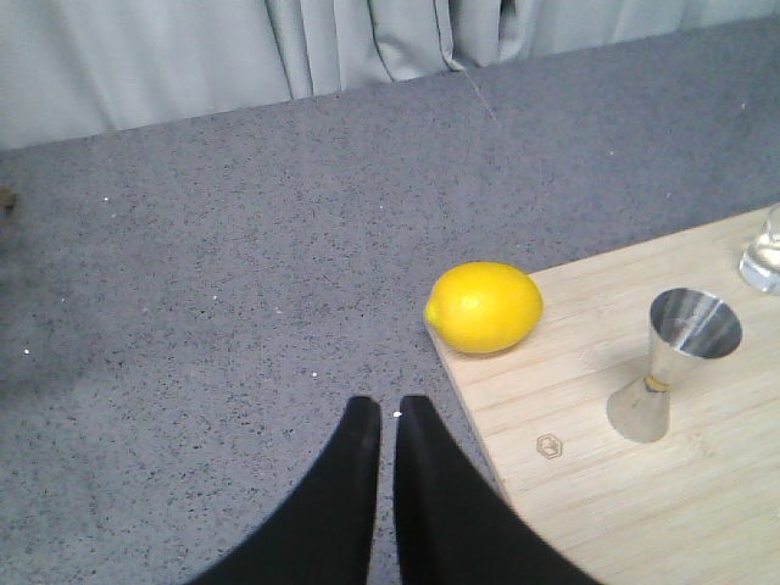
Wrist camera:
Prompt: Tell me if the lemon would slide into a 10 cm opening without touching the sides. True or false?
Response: true

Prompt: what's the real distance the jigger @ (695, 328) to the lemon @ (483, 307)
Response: My estimate is 12.6 cm.

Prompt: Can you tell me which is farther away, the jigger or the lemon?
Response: The farther one is the lemon.

